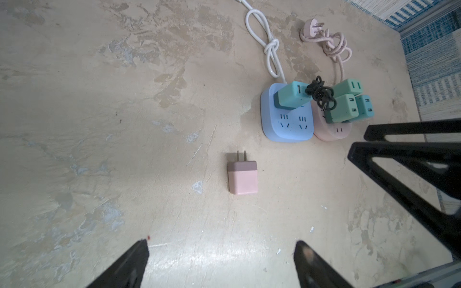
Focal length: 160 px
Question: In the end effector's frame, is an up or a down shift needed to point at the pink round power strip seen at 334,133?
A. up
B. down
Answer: B

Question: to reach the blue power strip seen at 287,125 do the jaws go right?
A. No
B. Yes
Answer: B

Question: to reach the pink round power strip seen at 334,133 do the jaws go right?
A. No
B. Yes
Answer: B

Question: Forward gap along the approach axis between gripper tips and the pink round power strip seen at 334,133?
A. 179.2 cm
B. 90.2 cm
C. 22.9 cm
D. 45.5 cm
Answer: C

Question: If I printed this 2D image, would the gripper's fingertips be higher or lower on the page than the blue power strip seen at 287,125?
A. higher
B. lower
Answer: B

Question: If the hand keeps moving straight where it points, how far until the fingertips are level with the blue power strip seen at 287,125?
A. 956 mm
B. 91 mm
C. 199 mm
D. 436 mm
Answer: C

